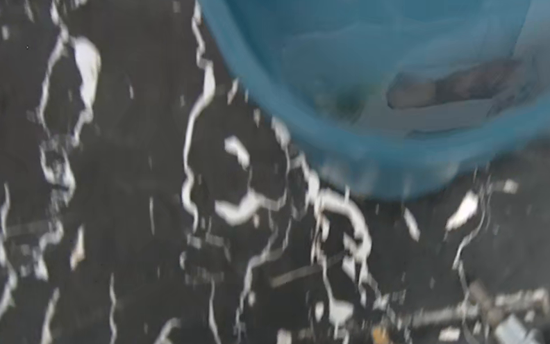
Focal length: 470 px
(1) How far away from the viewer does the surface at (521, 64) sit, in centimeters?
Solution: 17.4 cm from the camera.
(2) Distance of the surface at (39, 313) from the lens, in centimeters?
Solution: About 17.5 cm.
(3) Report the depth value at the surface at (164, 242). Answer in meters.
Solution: 0.177 m or so.
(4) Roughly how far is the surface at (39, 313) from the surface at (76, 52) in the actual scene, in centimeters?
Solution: My estimate is 9.1 cm.
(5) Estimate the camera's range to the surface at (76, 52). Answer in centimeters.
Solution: 20.8 cm or so.
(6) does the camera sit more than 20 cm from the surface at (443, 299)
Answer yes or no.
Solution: no
